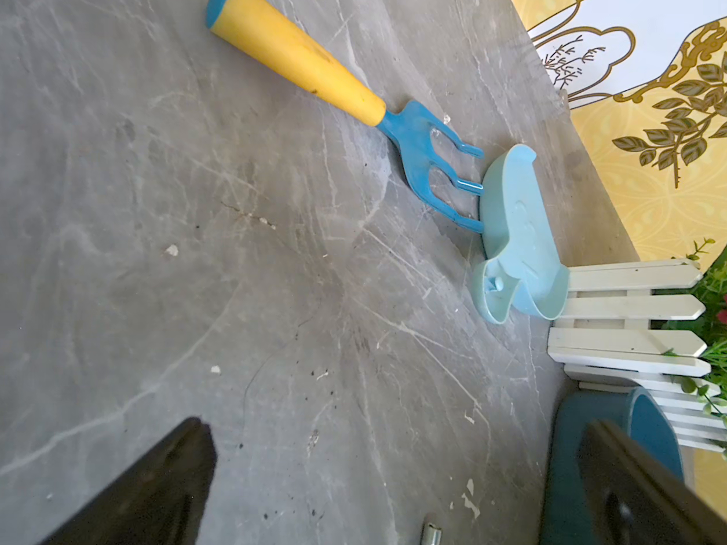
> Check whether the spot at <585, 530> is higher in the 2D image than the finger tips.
No
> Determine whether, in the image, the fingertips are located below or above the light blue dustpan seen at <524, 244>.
Below
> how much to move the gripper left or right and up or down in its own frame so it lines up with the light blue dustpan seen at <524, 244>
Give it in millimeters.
Right by 126 millimeters, down by 94 millimeters
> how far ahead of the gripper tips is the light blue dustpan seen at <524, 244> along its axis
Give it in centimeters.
25.3 centimeters
